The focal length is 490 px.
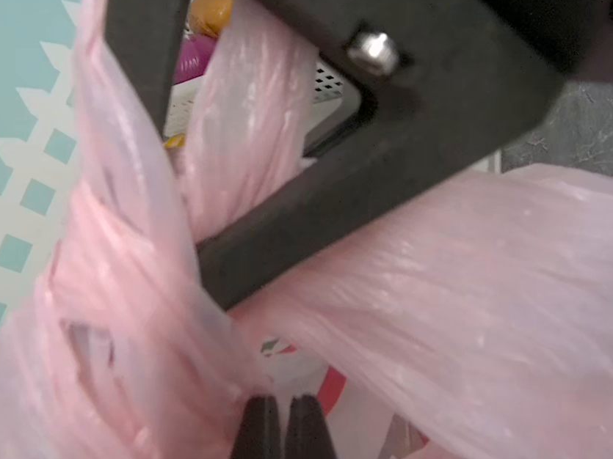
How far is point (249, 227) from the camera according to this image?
0.081 metres

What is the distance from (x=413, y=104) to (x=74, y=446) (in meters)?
0.071

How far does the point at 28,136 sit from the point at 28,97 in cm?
4.2

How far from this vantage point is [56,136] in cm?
54.3

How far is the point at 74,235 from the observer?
0.249 feet

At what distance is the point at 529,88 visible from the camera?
0.216 feet

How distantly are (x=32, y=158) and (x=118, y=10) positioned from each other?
0.539 meters

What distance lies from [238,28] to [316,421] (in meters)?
0.063

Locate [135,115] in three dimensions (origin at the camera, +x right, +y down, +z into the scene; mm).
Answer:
(-25, -16, 70)

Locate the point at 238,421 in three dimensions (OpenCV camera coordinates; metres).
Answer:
(-0.012, 0.031, 0.093)

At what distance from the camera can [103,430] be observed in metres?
0.082

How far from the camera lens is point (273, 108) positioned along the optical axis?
0.269 feet

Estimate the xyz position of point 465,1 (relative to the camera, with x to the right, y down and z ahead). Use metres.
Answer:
(0.020, -0.027, 0.059)

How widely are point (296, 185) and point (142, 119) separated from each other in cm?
2.6

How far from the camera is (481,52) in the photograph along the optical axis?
0.063 m

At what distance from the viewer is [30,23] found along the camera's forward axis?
51.7 centimetres

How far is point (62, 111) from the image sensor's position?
548 mm
